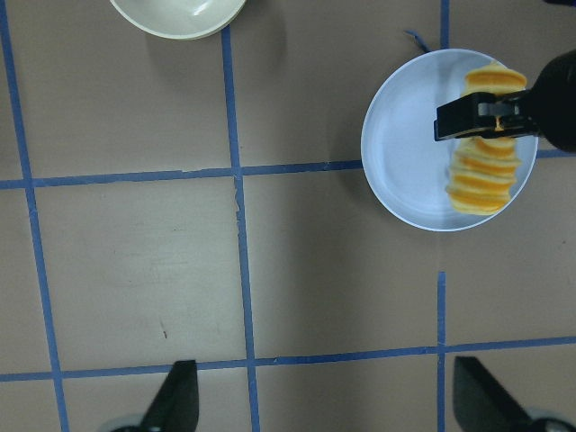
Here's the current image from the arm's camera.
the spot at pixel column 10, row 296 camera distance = 503 millimeters
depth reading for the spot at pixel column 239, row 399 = 535 millimeters
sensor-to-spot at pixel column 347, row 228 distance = 504 millimeters
